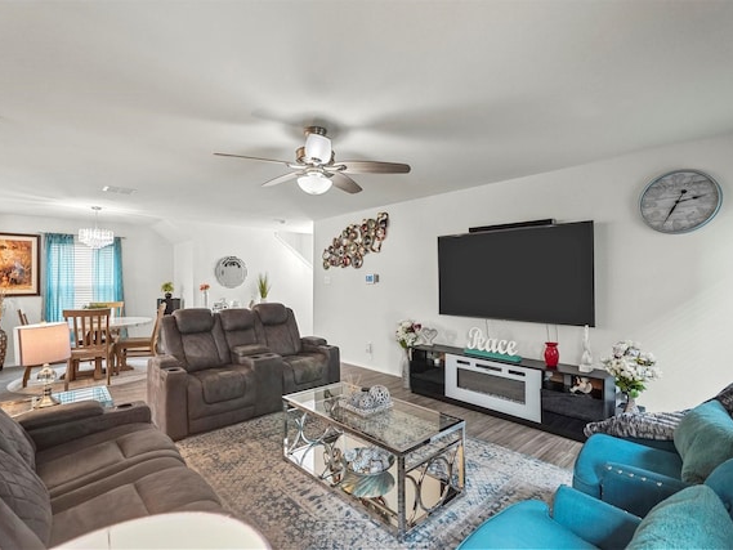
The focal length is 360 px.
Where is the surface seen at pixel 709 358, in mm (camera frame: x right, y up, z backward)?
(2628, -644, -2766)

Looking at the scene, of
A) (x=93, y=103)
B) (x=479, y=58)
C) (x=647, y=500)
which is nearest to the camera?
(x=647, y=500)

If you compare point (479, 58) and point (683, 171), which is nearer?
point (479, 58)

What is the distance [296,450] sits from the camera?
2746mm

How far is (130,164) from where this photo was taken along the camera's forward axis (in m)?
3.29

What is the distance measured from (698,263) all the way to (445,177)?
2.20 m

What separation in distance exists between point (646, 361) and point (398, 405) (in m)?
1.94

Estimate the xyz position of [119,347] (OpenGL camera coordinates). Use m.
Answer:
(-3.54, -1.04, -5.11)

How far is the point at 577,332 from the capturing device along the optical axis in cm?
339

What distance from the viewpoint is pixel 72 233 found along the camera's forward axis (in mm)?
6214

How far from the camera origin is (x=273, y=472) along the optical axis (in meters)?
2.50

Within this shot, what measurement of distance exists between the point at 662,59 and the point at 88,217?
7422 mm

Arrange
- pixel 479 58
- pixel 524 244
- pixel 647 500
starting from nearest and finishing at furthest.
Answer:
1. pixel 647 500
2. pixel 479 58
3. pixel 524 244

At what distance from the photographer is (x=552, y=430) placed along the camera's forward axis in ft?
10.4

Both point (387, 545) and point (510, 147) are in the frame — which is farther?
point (510, 147)

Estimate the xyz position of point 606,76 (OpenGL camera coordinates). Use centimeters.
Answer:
(128, 106, -192)

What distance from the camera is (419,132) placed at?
8.54 feet

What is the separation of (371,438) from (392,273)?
313 cm

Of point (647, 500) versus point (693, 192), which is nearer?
point (647, 500)

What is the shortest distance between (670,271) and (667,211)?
479 mm

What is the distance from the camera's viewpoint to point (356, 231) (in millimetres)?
5546

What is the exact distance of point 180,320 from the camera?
3.68 meters

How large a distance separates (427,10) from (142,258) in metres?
7.23
